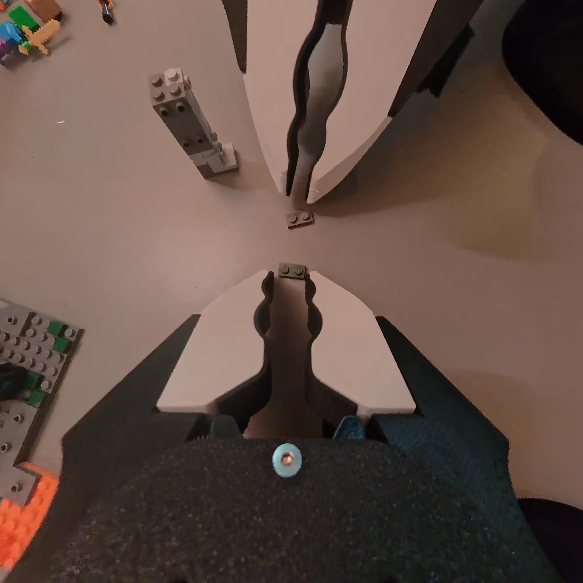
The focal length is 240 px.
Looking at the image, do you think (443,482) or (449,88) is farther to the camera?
(449,88)

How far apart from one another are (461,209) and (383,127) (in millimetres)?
78

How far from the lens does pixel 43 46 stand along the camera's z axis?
0.610ft

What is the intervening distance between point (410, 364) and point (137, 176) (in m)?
0.198

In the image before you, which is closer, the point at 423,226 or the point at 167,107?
the point at 167,107

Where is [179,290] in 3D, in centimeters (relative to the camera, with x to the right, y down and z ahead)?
(-7.0, -0.1, 15.4)

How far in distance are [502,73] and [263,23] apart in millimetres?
165

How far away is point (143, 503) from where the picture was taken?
0.140 feet

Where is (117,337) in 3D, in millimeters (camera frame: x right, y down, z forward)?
(-108, 29, 152)

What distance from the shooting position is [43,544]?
0.135 feet

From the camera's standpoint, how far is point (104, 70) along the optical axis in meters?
0.184

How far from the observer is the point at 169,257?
0.516 ft

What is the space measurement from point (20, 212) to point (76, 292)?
76mm

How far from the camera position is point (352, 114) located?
10.4 centimetres

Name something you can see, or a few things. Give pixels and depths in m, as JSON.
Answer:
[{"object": "small grey brick tower", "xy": [189, 126], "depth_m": 0.124}, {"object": "dark green two-stud plate", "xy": [292, 271], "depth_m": 0.148}, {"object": "grey two-stud plate", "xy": [300, 218], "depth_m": 0.152}]

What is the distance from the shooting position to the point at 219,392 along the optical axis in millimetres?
66

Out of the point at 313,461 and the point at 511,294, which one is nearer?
the point at 313,461

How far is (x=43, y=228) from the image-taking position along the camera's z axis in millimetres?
168
